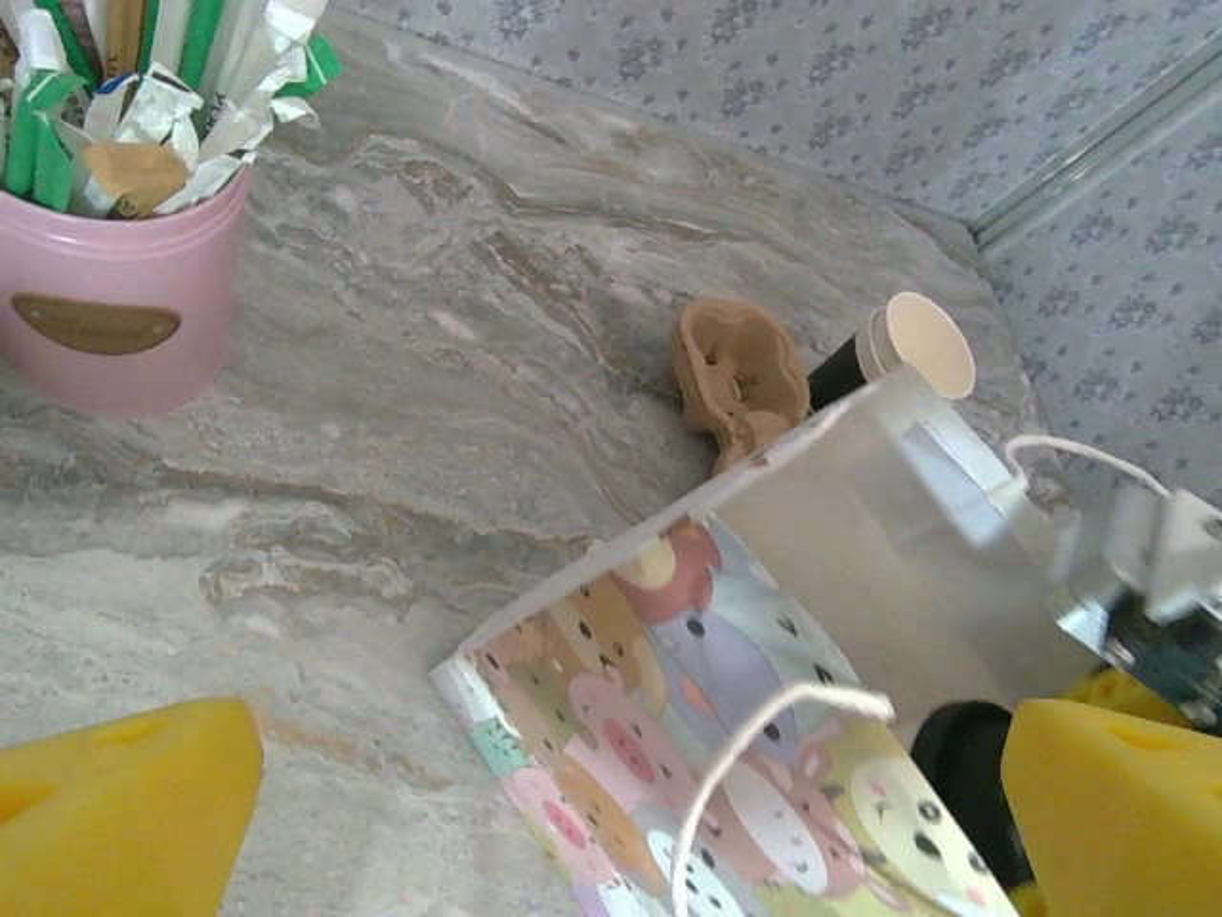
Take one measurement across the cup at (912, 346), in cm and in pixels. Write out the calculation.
Physical size: about 9.9 cm
Endpoints: (832, 354), (967, 342)
Size in the image = sqrt((967 - 832)^2 + (354 - 342)^2) = 136 px
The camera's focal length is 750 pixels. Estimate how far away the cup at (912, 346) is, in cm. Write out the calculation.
Depth = focal length * physical size / size in the image = 750 * 9.9 / 136 = 54.6 cm
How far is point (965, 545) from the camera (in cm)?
29.5
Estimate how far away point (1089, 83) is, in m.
0.77
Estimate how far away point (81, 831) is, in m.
0.07
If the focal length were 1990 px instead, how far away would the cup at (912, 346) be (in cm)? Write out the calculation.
Depth = focal length * physical size / size in the image = 1990 * 9.9 / 136 = 144.9 cm
